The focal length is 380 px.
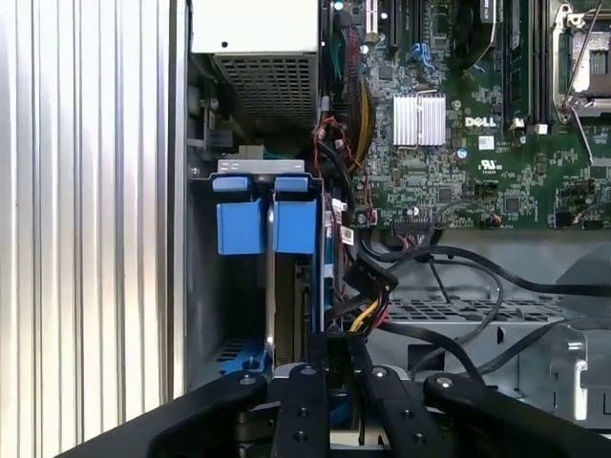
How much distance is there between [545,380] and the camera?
215 millimetres

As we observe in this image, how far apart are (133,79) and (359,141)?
22.7 centimetres

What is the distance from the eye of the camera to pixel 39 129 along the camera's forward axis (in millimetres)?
348

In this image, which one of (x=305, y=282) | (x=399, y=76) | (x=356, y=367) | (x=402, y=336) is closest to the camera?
(x=356, y=367)

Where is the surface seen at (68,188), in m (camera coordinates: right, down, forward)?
(-0.219, -0.042, 0.347)

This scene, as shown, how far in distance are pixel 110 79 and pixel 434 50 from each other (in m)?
0.296

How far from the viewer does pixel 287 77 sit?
0.212 m

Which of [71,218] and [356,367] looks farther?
[71,218]

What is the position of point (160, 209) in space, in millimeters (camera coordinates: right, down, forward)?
(-132, -23, 347)

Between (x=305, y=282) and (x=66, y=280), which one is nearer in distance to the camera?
(x=305, y=282)

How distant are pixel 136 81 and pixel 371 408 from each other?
36.1 cm

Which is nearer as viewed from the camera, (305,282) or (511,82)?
(305,282)

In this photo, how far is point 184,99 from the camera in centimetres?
18.7

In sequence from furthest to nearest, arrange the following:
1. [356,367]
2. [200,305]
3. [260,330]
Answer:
[260,330] > [200,305] > [356,367]

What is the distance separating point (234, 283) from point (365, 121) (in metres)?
0.155

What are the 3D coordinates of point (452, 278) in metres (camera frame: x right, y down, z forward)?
(0.133, 0.040, 0.339)

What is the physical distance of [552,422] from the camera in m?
0.078

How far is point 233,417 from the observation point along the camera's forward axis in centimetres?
9.2

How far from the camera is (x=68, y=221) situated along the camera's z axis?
0.347 meters

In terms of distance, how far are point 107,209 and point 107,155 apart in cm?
5.1

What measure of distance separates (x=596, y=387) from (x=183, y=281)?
0.878 feet

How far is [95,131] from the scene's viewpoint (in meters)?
0.348

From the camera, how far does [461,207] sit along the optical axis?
327mm
